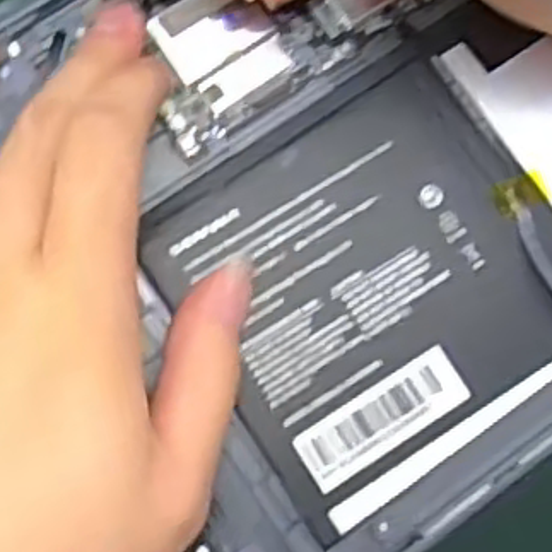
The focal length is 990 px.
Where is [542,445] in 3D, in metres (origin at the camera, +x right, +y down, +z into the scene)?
(0.064, 0.040, 0.255)

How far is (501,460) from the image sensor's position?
0.25m

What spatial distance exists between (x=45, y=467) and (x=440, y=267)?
0.12 m

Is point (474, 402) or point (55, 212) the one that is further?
point (474, 402)

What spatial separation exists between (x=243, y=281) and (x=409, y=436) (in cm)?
5.5

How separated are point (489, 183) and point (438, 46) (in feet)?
0.13

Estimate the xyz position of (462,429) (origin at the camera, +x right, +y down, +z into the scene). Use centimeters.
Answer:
(4.5, 3.7, 25.3)

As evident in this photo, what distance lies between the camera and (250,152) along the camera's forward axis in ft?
0.84

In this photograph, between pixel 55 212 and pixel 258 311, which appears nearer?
pixel 55 212

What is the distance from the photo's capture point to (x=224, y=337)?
0.24 metres

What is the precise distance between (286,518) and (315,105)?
0.10 meters

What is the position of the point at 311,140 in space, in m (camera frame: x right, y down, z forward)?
(0.009, -0.035, 0.260)

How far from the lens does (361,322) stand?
25.4 centimetres

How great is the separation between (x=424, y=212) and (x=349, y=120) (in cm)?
3.1

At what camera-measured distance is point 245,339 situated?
24.9cm

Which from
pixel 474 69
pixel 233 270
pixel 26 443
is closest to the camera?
pixel 26 443

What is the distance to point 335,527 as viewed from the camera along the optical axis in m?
0.25

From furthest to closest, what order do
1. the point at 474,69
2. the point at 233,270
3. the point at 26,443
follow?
the point at 474,69 > the point at 233,270 > the point at 26,443

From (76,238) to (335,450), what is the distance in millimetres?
85

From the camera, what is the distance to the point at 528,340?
260 mm

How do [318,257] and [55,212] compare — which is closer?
[55,212]

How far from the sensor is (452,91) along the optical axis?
26.6 centimetres

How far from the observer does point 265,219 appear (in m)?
0.25
